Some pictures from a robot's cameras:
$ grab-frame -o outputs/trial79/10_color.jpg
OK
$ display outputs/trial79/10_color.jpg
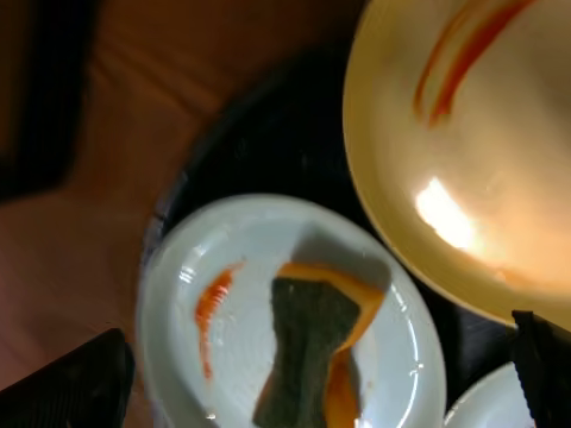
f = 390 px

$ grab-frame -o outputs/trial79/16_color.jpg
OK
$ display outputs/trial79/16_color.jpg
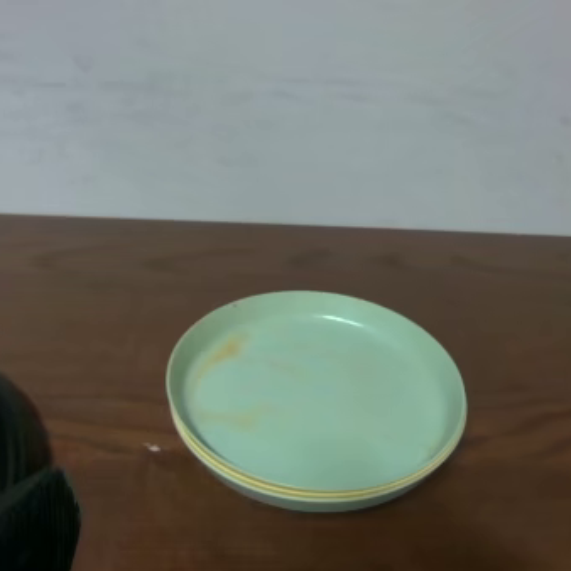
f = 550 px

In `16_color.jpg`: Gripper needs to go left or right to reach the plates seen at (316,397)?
left
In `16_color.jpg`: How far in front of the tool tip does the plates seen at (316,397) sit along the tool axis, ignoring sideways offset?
222 millimetres
